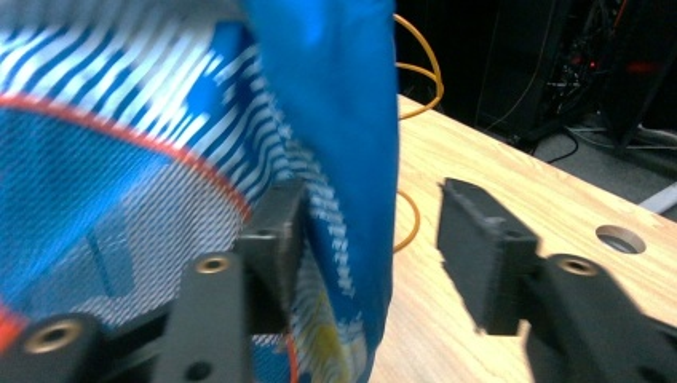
1. Say how far the surface at (473,358) is from the surface at (588,72). [feet] Number only.
6.3
2. Quick one: depth of the surface at (553,160), in feet? Number only.
5.4
3. Please give distance of the surface at (553,160) from the surface at (631,39). [feet] Number only.
2.0
4. Check if the surface at (574,260) is closer to camera than the surface at (430,260).
Yes
5. Say which is nearer to the lens: the surface at (473,358) or the surface at (661,114).
surface at (473,358)
6. So is the surface at (588,72) further from the camera than 10 ft, would you say?
No
7. is the surface at (631,39) further away than 2 ft from cam
Yes
